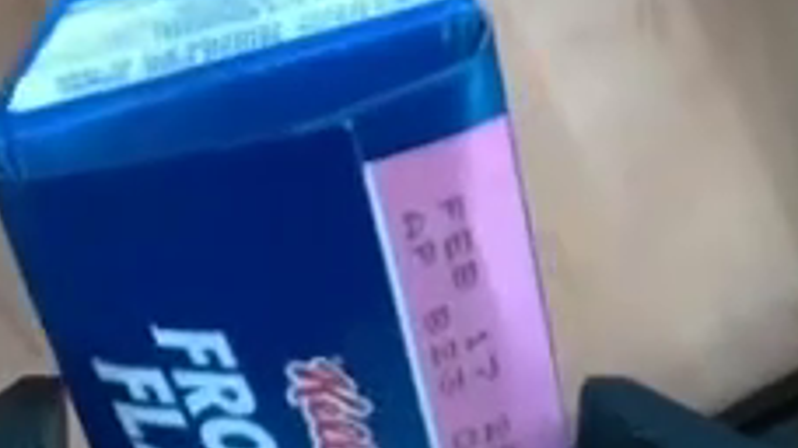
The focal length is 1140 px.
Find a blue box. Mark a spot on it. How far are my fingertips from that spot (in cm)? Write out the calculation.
Where the fingertips would meet: pixel (344, 426), depth ~ 10.9 cm
Blue box: pixel (250, 145), depth ~ 8.9 cm
Forward = object depth - fingertip depth = 8.9 - 10.9 = -2.0 cm
Right of the fingertips ~ -0.9 cm
Down from the fingertips ~ -2.5 cm
Straight-line distance = sqrt(forward**2 + right**2 + down**2) = sqrt((-2.0)**2 + (-0.9)**2 + (-2.5)**2) = 3.3 cm
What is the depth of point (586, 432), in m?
0.10
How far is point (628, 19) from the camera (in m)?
0.21
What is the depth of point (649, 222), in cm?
22.8
